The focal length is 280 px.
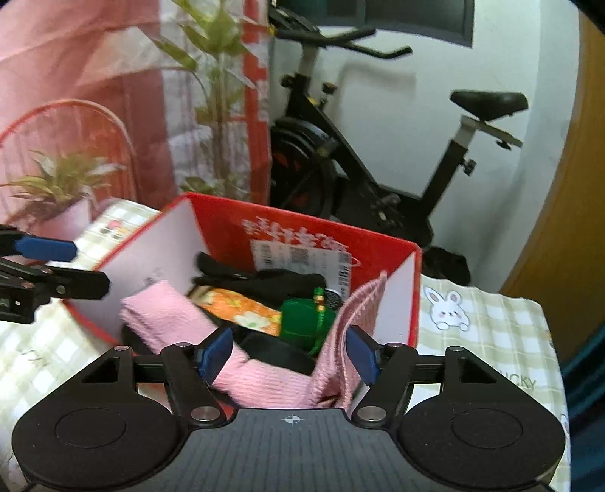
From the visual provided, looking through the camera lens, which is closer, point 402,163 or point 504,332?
point 504,332

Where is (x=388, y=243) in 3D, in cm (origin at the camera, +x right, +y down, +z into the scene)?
(10.8, -2.3, 29.4)

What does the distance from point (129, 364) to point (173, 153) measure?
0.75 m

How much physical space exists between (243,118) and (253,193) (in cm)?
29.3

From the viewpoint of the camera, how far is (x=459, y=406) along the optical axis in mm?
51

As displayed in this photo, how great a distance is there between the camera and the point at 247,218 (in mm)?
348

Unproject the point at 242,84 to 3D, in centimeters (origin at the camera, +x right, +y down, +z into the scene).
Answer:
(-14.4, -56.1, 74.4)

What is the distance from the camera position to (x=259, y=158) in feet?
3.15

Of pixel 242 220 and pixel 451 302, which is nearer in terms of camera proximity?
pixel 242 220

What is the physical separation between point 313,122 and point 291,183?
0.27m

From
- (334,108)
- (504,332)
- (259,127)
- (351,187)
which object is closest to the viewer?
(504,332)

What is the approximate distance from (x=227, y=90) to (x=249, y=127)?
0.16 meters

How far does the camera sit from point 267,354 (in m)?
0.25

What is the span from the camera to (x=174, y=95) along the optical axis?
0.59 m

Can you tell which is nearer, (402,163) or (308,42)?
(308,42)

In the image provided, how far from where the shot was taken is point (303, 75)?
84.0 centimetres

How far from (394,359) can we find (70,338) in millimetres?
431

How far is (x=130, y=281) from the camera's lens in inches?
11.28

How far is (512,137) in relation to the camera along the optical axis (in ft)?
1.81

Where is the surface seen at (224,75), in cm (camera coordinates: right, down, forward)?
(-18.9, -55.4, 67.8)

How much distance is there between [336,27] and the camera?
929mm

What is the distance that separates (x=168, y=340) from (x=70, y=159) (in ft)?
1.72

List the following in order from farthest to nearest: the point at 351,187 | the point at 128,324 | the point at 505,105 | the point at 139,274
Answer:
1. the point at 351,187
2. the point at 505,105
3. the point at 139,274
4. the point at 128,324
